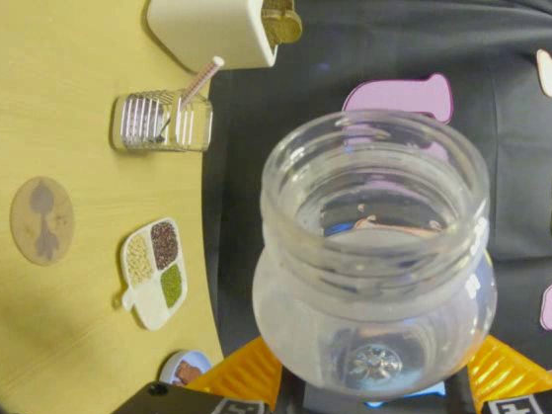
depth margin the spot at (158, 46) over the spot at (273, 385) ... 0.316 m
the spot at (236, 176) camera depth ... 0.763 m
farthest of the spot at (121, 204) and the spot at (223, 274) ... the spot at (223, 274)
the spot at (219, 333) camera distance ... 0.753 m
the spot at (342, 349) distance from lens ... 0.087 m
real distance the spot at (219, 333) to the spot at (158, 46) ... 0.704 m
